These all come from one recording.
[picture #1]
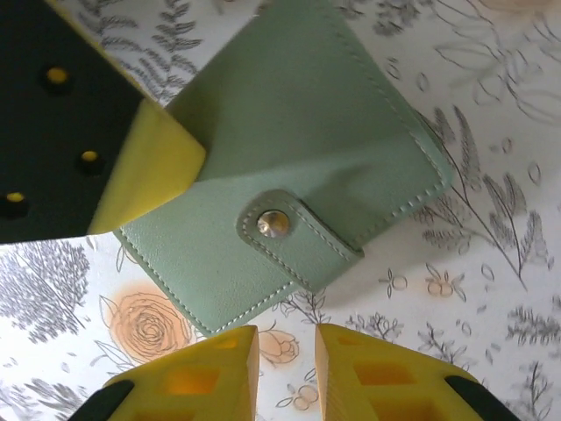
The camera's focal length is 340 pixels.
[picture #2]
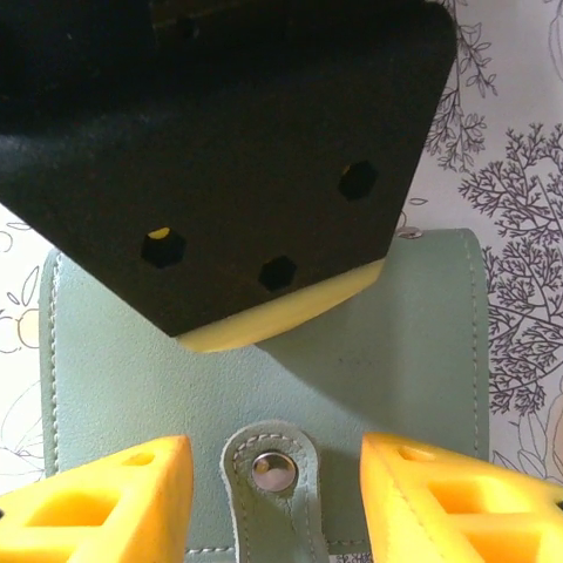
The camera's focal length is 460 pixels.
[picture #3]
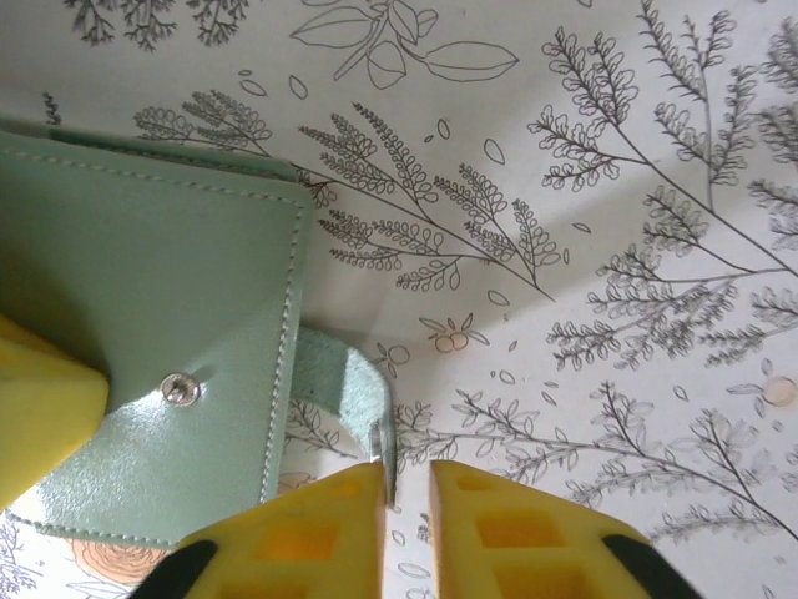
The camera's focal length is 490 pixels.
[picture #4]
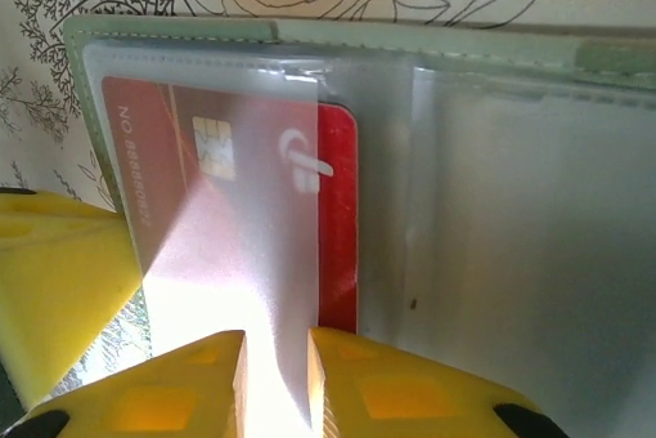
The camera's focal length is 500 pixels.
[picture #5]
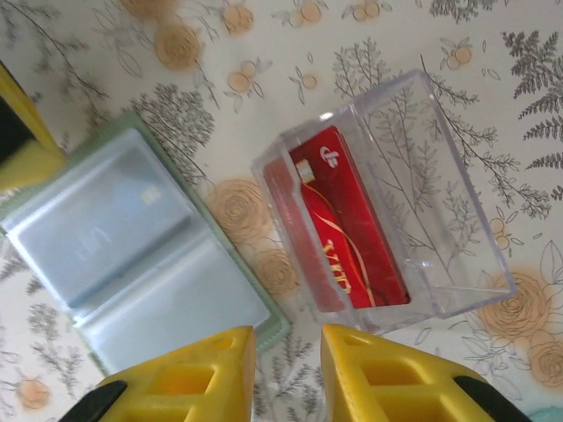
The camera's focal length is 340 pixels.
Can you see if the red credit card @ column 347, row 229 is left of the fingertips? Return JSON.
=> {"estimate": false}
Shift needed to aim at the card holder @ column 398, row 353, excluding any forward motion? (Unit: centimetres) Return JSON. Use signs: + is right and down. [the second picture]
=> {"right_cm": 2.9, "down_cm": -0.9}
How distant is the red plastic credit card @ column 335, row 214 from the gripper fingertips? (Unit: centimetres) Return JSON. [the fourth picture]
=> {"estimate_cm": 3.1}
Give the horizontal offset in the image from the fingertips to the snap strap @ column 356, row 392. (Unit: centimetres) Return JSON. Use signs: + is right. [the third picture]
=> {"right_cm": -1.4}
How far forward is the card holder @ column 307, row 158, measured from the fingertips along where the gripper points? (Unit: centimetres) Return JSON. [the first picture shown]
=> {"estimate_cm": 3.2}
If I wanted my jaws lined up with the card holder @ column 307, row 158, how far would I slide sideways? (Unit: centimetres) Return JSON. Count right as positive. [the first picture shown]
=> {"right_cm": 0.6}
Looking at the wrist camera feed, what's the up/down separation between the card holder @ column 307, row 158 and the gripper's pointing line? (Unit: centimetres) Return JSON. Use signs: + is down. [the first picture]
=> {"down_cm": -4.2}
